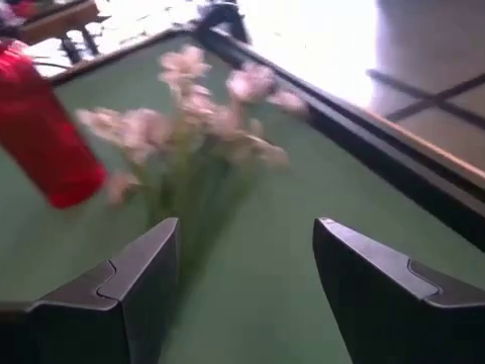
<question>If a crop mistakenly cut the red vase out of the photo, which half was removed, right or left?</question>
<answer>left</answer>
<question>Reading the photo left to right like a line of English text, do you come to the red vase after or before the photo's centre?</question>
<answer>before</answer>
